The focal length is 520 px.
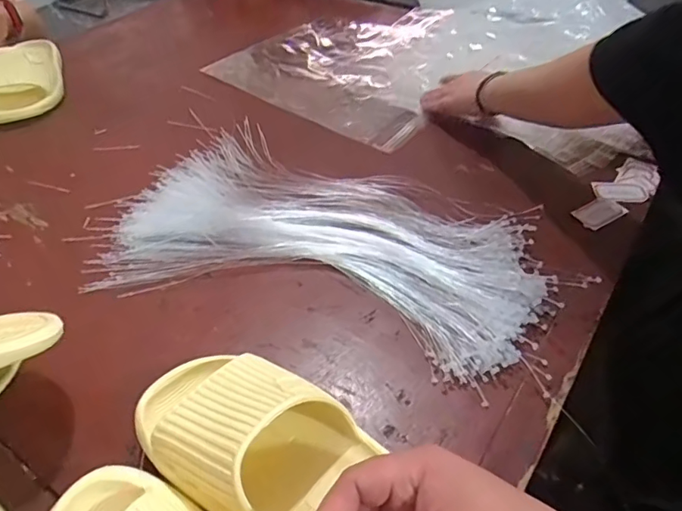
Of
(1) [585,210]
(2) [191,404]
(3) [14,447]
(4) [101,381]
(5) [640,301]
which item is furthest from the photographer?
(5) [640,301]

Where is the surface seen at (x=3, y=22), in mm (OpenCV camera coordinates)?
(-536, -371, 836)

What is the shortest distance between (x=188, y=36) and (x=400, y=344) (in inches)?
29.58

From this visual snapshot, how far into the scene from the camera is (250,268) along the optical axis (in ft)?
1.662

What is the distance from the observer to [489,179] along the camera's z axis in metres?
0.602

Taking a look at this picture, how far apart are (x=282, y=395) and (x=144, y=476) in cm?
10.6

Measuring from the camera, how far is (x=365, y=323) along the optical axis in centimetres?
46.1

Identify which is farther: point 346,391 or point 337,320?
point 337,320

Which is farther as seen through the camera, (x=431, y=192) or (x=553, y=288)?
(x=431, y=192)

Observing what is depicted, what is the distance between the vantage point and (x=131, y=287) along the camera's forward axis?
502 mm

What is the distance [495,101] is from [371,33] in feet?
1.151

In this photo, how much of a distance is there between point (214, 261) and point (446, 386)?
0.253 meters

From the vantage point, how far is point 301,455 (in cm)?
36.2

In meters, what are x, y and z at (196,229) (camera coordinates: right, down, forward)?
(-0.150, -0.027, 0.544)

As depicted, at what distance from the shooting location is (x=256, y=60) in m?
0.864

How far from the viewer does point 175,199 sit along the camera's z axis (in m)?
0.581

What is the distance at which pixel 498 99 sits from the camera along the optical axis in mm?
617

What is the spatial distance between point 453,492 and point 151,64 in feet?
2.716

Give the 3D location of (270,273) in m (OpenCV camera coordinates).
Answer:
(-0.068, 0.017, 0.502)

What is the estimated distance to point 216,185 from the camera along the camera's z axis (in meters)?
0.597

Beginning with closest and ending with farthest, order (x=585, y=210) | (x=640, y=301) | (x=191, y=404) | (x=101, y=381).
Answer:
(x=191, y=404) < (x=101, y=381) < (x=585, y=210) < (x=640, y=301)

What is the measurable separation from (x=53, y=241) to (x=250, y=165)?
231 mm
